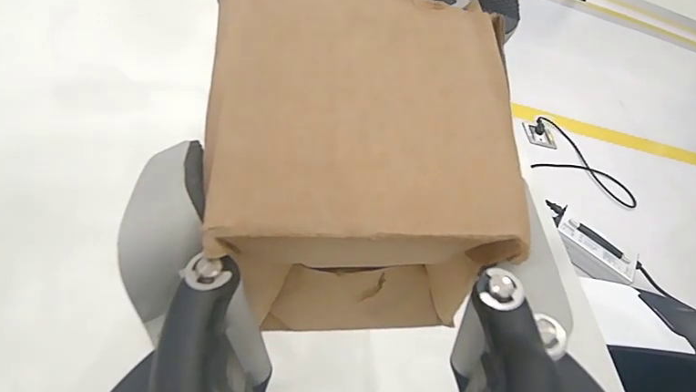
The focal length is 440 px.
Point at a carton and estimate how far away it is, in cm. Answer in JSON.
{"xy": [357, 122], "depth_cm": 10.4}
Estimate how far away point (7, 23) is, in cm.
34.2
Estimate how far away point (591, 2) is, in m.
3.089
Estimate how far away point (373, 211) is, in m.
0.094
